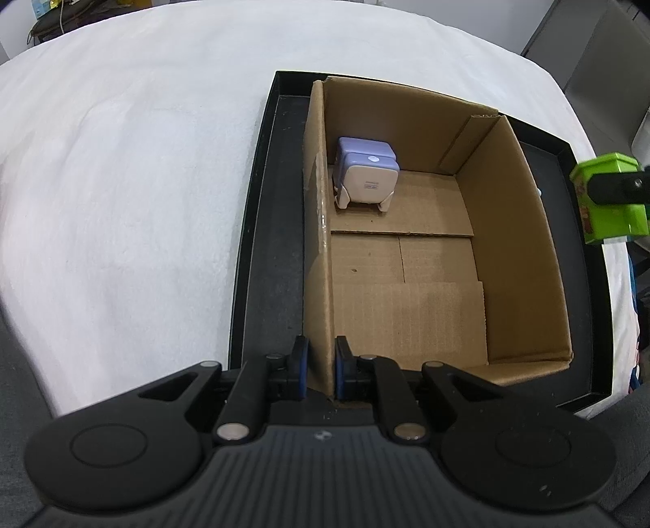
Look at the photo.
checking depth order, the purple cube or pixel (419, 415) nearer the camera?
pixel (419, 415)
